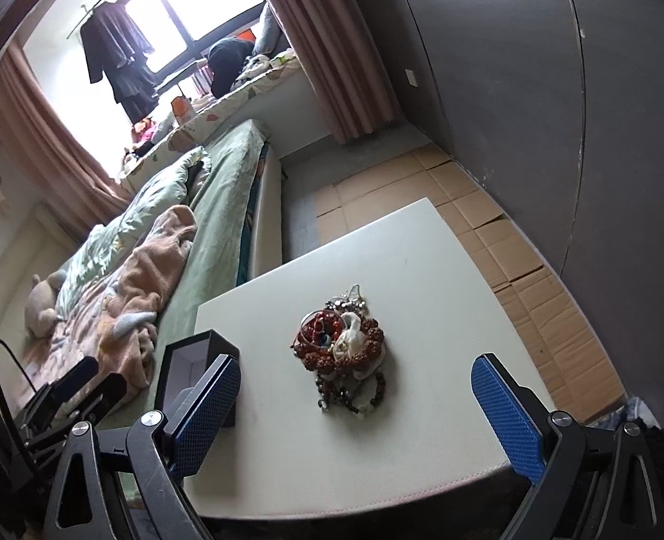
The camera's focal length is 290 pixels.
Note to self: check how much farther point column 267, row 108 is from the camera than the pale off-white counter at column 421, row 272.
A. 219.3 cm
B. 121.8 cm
B.

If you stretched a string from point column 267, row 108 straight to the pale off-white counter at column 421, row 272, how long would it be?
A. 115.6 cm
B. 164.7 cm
B.

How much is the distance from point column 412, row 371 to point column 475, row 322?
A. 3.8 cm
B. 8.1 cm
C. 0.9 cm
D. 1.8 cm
B.

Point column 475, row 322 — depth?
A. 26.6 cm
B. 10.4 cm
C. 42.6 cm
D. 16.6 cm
A.

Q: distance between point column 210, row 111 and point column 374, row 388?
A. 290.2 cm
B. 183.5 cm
B.

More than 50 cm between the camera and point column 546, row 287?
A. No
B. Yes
B.

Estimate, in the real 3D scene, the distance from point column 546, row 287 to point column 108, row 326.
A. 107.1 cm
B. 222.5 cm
A.

